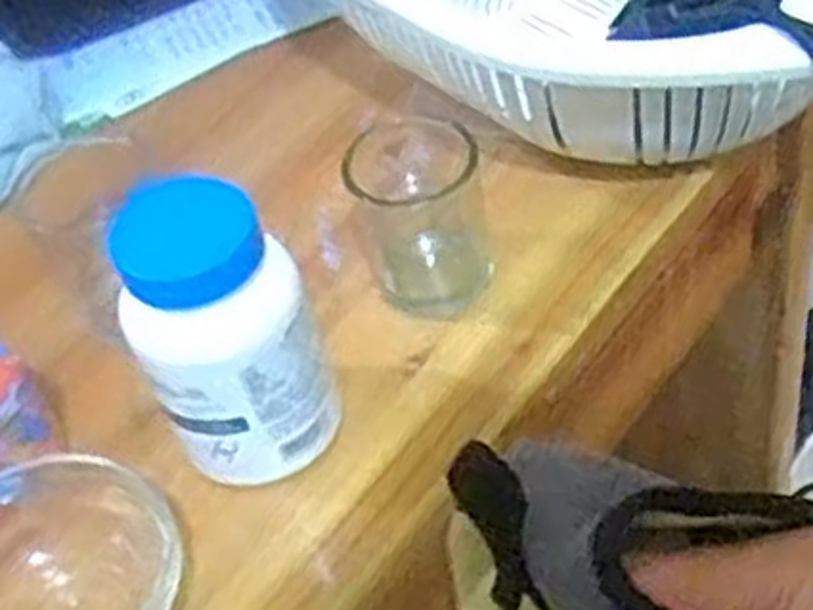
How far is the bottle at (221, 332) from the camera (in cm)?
44.0
